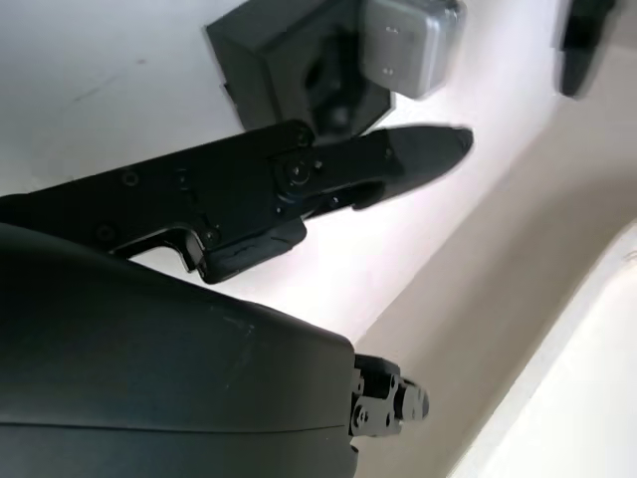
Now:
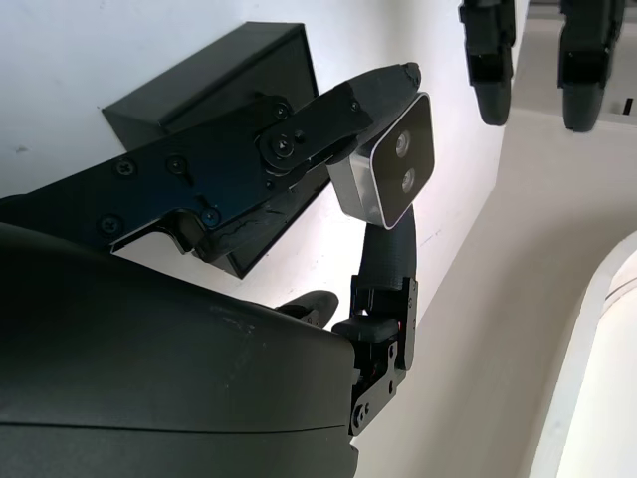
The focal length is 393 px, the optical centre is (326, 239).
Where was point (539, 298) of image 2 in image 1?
[556, 248]
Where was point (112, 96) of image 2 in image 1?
[211, 19]
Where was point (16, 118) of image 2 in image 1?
[139, 35]
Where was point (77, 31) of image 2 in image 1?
out of view
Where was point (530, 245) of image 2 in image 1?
[561, 196]
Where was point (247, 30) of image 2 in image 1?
out of view
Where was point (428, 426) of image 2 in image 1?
[423, 342]
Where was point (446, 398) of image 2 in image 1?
[445, 322]
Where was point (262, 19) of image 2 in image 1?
out of view
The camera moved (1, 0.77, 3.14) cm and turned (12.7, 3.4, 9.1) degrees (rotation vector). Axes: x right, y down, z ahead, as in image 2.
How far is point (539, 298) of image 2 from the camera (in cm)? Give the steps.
In image 1: (556, 248)
Lens distortion: small
With the camera's turn undone = (556, 248) rotated by (-12.7, -3.4, -9.1) degrees = (535, 300)
Disparity in x = 535 - 539 = -4 px, too small to triangulate
Estimated depth ≈ 69.4 cm
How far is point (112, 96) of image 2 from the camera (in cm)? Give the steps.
In image 1: (211, 19)
Lens distortion: small
With the camera's turn undone = (211, 19) rotated by (-12.7, -3.4, -9.1) degrees = (172, 139)
Disparity in x = 172 - 112 = 60 px
Pixels from centre = 172 - 326 = -154 px
Depth = (focal length * move right - pixels from centre * move ahead) / disparity = (393 * 1 - (-154) * 3.14) / 60 = (393 - (-483.56)) / 60 = 876.56 / 60 = 14.6 cm
